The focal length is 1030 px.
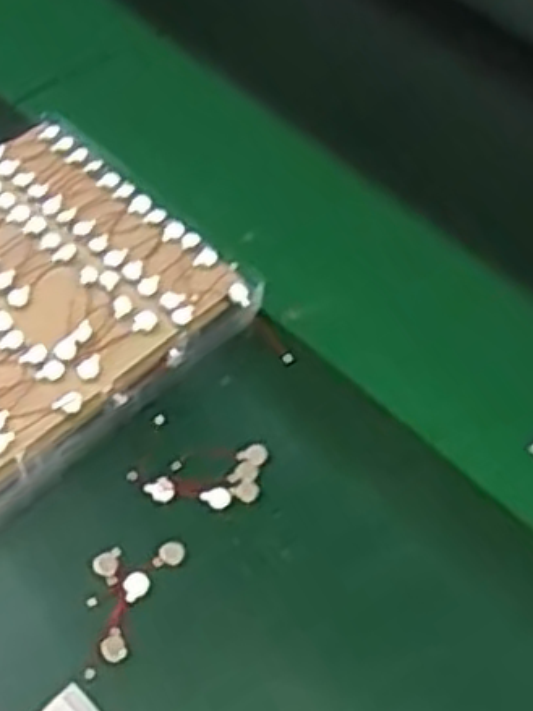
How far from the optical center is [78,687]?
41.4 centimetres

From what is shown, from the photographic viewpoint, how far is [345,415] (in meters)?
0.51

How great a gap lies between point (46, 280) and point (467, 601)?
0.24 m

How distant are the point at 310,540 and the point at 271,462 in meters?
0.04

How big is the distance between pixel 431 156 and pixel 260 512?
470 millimetres

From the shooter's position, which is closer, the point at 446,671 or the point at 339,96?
the point at 446,671

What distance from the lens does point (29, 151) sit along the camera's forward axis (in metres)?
0.54

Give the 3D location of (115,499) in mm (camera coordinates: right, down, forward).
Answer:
(-67, 63, 461)

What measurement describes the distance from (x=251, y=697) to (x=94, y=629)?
68 millimetres

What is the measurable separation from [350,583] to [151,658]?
0.09 meters

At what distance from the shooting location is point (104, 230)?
0.52 m

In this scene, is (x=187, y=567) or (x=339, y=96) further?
(x=339, y=96)

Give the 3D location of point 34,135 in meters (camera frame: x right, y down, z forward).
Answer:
(-0.127, -0.121, 0.546)

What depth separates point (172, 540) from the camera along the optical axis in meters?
0.46

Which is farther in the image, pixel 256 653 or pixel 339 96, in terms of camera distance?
pixel 339 96

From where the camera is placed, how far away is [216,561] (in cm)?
45.8

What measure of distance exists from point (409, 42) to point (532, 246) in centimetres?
19.8

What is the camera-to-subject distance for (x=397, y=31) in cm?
81.4

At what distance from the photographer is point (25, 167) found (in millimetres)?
533

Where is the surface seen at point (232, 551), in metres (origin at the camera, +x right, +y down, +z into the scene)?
(-0.016, 0.084, 0.461)

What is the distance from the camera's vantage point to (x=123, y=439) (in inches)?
18.51
